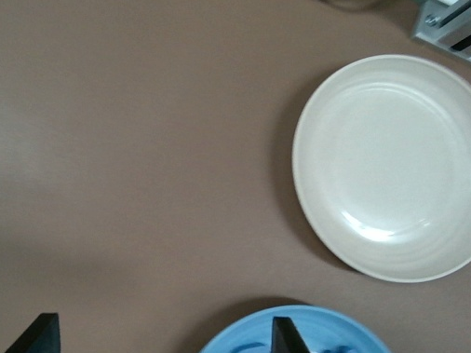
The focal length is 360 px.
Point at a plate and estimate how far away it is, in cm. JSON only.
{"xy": [387, 157], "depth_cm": 33.0}
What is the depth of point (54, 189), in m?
0.30
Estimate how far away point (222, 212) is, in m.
0.32
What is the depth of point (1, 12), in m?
0.31
